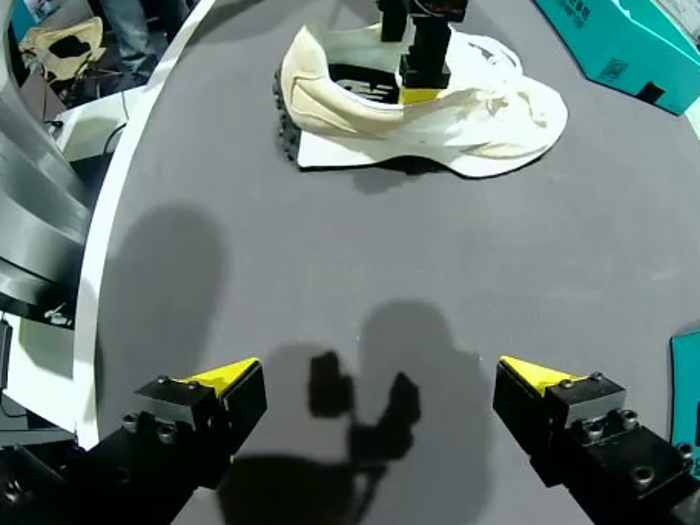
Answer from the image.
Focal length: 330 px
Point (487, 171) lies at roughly 275 mm from the camera.
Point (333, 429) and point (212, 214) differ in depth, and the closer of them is point (333, 429).
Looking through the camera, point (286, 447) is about 220 mm away.
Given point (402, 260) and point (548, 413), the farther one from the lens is point (402, 260).
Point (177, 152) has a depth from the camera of 301 mm.
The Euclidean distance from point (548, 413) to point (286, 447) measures 212 mm.
